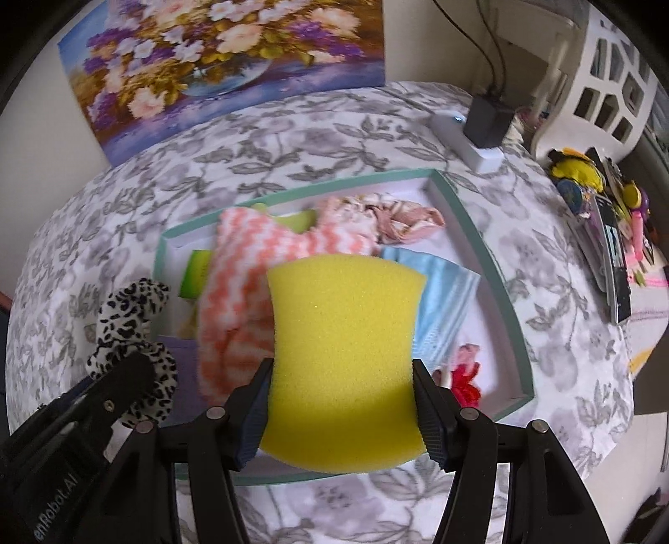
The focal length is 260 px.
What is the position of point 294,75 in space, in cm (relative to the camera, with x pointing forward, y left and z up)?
(31.4, 7.6, 37.3)

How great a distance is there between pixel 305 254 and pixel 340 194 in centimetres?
8.4

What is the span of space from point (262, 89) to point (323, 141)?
0.198 metres

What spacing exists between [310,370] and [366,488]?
0.128 metres

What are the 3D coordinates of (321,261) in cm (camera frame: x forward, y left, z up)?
(11.2, 0.8, 1.5)

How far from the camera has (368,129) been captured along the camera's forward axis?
29.4cm

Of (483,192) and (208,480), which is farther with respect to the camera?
(483,192)

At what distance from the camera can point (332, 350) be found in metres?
0.099

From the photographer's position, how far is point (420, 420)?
89 millimetres

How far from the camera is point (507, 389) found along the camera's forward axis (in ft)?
0.548

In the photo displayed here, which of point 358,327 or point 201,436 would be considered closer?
point 201,436

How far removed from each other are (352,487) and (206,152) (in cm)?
43.7

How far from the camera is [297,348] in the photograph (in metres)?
0.102

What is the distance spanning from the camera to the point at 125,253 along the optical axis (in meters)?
0.243

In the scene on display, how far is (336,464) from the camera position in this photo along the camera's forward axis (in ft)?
0.282

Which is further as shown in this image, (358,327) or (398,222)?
(398,222)

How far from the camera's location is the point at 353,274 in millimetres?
110
